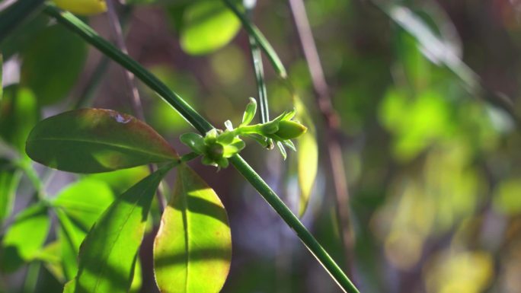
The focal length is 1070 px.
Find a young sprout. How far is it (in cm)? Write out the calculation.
Location: (234, 141)
Edges: (188, 146), (302, 125)
Size in the image = sqrt((302 - 188)**2 + (146 - 125)**2) = 116 px
Real size ~ 2.8 cm
Distance from the camera = focal length * real size / size in the image = 1070 * 2.8 / 116 = 25.8 cm
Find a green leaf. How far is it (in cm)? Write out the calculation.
Location: (96, 142)
Edges: (27, 139), (174, 150)
Size in the image = sqrt((174 - 27)**2 + (150 - 139)**2) = 147 px
Real size ~ 3.5 cm
Distance from the camera = focal length * real size / size in the image = 1070 * 3.5 / 147 = 25.5 cm
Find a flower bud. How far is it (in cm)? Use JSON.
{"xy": [290, 129], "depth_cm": 25.3}
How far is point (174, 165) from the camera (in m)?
0.258
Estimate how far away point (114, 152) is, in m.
0.257
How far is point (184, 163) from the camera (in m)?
0.259
